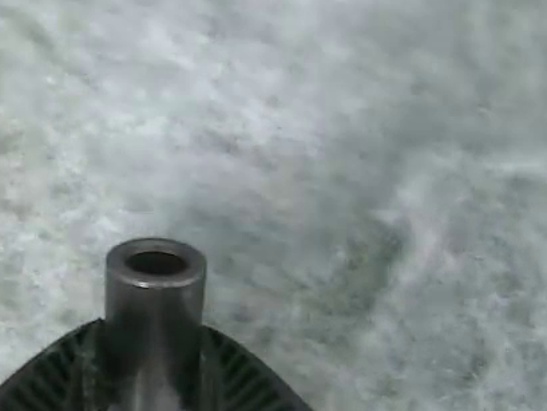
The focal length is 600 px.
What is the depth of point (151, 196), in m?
0.136
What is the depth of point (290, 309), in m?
0.141
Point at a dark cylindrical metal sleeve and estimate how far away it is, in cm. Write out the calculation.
Pixel: (155, 275)
Opposite edges: (104, 335), (199, 339)
Size in pixels = √((199 - 104)² + (339 - 335)²) = 95 px
Real size ≈ 1.8 cm
Distance from the camera = focal length · real size / size in pixels = 600 · 1.8 / 95 = 11.4 cm
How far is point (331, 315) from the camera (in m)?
0.141
